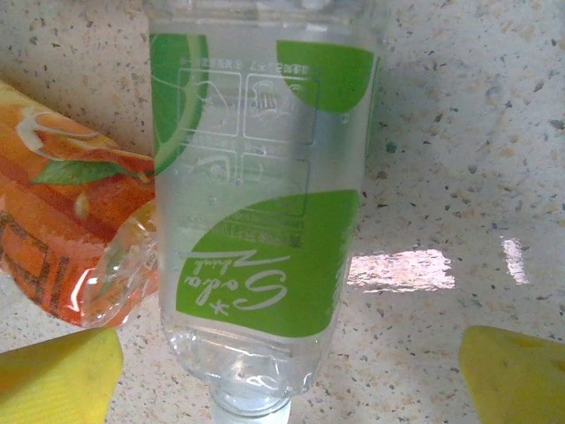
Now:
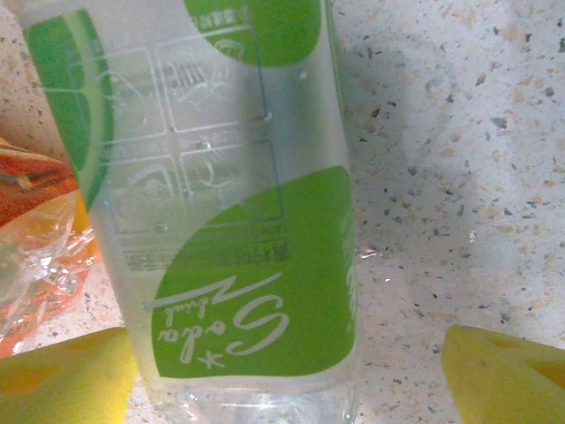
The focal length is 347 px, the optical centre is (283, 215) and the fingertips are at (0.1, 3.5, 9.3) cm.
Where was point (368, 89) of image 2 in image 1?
[432, 97]
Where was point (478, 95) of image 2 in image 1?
[536, 100]
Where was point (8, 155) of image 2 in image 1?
[130, 157]
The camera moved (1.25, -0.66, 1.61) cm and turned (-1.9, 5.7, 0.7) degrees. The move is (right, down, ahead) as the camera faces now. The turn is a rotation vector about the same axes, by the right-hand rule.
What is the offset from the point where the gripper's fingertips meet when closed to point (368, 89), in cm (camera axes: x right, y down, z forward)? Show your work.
Same point in image 1: (432, 97)
Lens distortion: small
Without the rotation = (432, 97) rotated by (1.9, -5.7, -0.7) degrees = (393, 87)
Shift in x = 393 - 368 = 25 px
Pixels from centre = 393 - 283 = 110 px
Depth = (focal length * move right - pixels from centre * move ahead) / shift = (347 * 1.25 - 110 * 1.61) / 25 = (433.75 - 177.1) / 25 = 256.65 / 25 = 10.3 cm
Right of the camera = (x - centre x) * depth / focal length = (368 - 283) * 10.3 / 347 = 2.5 cm
Down from the camera = (y - centre y) * depth / focal length = (89 - 215) * 10.3 / 347 = -3.7 cm
From the fingertips = (right, down, depth) - fingertips = (2.5, -3.7, 10.3) - (0.1, 3.5, 9.3) = (2.4, -7.2, 1.0) cm
Would closing now pinch that exact spot? no
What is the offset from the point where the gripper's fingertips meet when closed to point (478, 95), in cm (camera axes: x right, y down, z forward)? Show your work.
Same point in image 1: (536, 100)
Lens distortion: small, but the parallax is too slight for a reliable depth
Depth ~ 9.6 cm
Right of the camera = (x - centre x) * depth / focal length = (478 - 283) * 9.6 / 347 = 5.4 cm
Down from the camera = (y - centre y) * depth / focal length = (95 - 215) * 9.6 / 347 = -3.3 cm
From the fingertips = (right, down, depth) - fingertips = (5.4, -3.3, 9.6) - (0.1, 3.5, 9.3) = (5.3, -6.8, 0.3) cm
Would closing now pinch that exact spot? no
